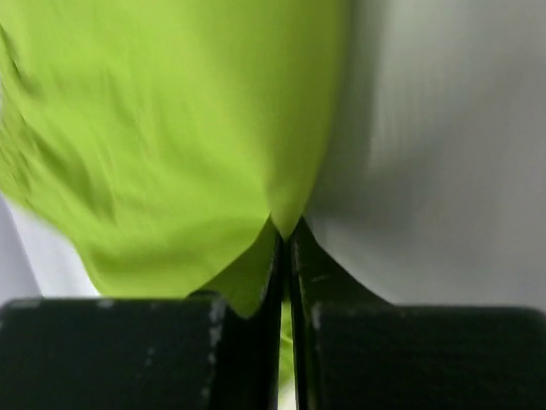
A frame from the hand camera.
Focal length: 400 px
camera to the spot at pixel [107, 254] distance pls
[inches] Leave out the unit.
11.4
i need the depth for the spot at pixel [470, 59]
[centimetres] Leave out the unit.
10.3
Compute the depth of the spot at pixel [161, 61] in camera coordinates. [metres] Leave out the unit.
0.177
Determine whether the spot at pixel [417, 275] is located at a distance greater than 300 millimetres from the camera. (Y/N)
N.
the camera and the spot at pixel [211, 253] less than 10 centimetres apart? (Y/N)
N.
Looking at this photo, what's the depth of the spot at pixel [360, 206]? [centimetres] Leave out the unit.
14.4
